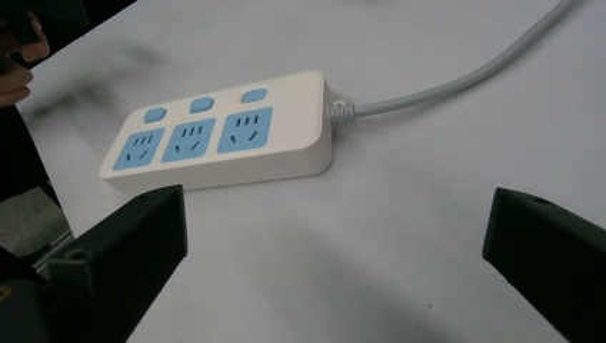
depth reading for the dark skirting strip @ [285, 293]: No dark skirting strip visible.
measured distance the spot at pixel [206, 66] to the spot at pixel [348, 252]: 25 centimeters.
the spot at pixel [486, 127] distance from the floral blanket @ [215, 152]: Not found.
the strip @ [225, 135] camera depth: 20 centimeters.
